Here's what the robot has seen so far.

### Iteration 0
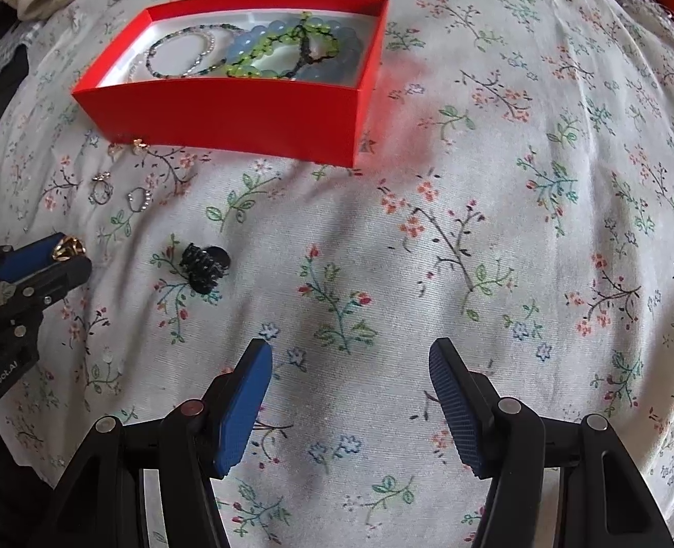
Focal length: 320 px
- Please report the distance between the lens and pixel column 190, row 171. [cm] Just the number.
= 16
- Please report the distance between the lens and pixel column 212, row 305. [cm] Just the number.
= 15
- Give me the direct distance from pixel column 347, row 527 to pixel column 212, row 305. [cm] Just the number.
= 13
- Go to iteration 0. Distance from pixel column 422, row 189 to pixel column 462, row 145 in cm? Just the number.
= 4

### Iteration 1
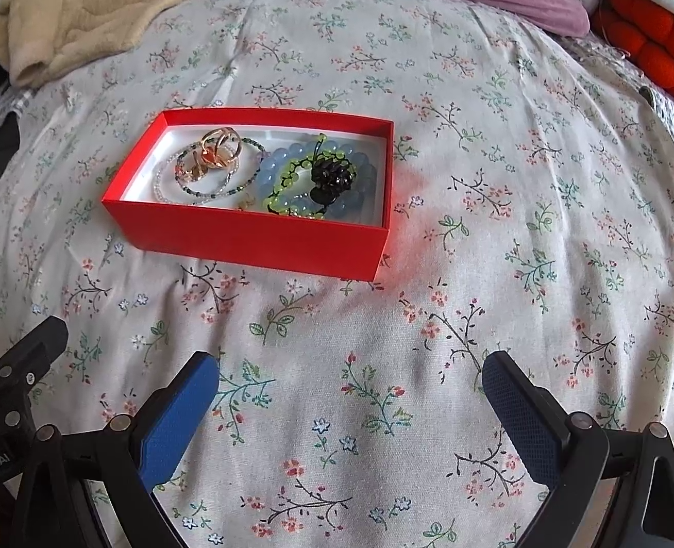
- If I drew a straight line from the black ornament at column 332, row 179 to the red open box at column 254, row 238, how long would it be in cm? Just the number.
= 5
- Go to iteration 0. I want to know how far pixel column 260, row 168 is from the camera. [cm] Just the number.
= 16
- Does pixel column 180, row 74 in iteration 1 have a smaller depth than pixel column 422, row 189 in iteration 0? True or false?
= false
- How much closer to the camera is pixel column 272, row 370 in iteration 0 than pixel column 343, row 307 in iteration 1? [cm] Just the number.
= 5
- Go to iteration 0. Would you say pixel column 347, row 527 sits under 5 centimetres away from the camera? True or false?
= false
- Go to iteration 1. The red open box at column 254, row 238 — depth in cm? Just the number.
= 17
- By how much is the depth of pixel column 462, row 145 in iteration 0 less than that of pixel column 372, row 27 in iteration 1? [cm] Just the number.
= 15
